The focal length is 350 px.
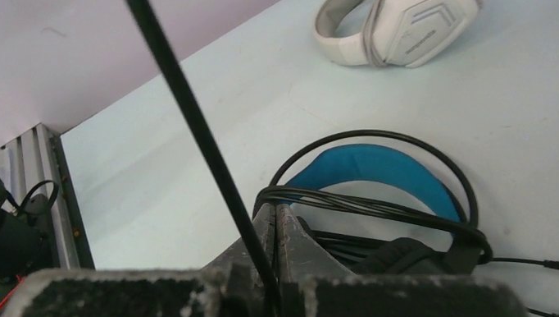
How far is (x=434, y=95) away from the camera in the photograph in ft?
1.317

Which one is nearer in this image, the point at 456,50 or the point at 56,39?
the point at 456,50

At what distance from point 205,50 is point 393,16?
0.355 meters

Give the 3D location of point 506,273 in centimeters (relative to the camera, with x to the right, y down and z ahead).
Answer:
(17.0, 8.6, 26.0)

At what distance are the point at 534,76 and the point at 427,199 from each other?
20.7cm

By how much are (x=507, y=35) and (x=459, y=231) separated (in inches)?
12.64

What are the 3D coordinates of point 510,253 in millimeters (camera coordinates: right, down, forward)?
(178, 73, 269)

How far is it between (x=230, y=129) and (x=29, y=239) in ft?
0.862

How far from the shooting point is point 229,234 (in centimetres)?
35.5

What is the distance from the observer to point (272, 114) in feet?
1.512

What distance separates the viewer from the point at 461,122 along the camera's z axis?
0.366m

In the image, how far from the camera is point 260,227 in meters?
0.112

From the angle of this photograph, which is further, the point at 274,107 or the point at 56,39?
the point at 56,39

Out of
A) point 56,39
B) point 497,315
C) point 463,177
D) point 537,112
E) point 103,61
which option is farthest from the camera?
point 103,61

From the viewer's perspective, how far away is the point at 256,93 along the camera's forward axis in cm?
50.2

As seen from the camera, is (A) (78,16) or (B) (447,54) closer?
(B) (447,54)

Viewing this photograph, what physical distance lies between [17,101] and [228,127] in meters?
0.400

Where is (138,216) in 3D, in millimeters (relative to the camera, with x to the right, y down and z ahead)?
(-164, 68, 408)

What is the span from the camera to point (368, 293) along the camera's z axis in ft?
0.107

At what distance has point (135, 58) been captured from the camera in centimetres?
66.1

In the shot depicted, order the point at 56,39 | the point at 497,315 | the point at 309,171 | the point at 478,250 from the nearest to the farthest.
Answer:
1. the point at 497,315
2. the point at 478,250
3. the point at 309,171
4. the point at 56,39

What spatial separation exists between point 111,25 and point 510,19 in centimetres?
60.7

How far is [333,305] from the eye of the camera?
32mm
